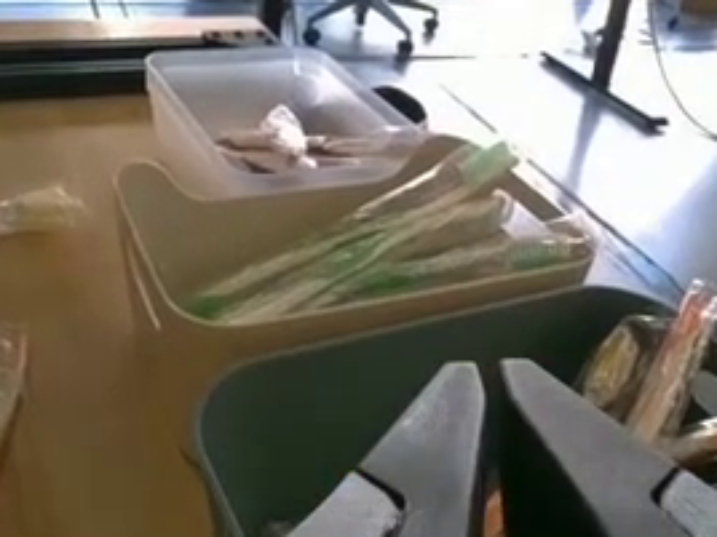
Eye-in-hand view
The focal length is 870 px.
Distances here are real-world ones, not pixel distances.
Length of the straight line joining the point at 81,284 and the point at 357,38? roughly 311.4 cm
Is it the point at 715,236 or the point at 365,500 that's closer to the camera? the point at 365,500
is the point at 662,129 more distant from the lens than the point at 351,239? yes
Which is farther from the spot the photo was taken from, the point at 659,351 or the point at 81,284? the point at 81,284
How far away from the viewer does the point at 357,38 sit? roughly 343.0 cm
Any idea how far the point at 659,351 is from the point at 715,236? roughly 220.3 cm
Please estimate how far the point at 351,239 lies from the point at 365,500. roughly 35.4 cm
